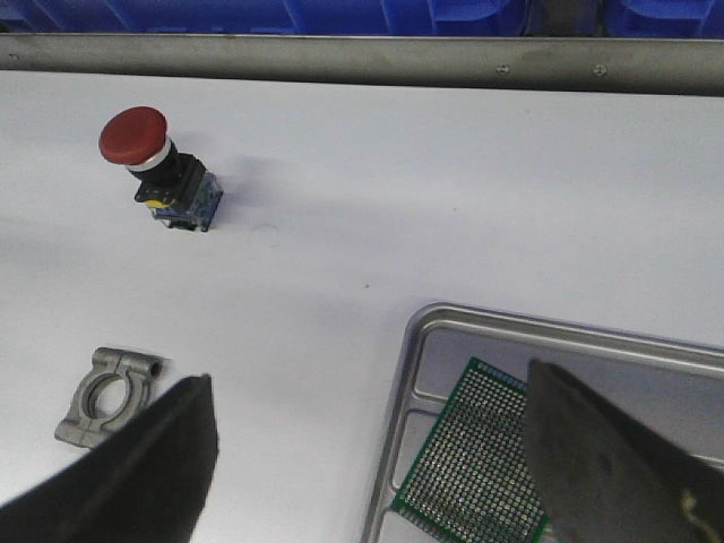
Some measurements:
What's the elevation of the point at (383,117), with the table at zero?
0.0cm.
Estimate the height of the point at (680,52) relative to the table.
2.8cm.
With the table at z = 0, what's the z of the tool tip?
15.7cm.
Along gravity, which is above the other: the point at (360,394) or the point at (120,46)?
The point at (120,46).
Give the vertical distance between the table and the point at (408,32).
3.4cm.
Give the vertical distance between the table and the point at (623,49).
2.9cm.
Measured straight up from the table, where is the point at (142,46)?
2.5cm.
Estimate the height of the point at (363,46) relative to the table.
2.8cm.
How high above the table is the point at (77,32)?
3.4cm.
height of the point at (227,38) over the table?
3.4cm.
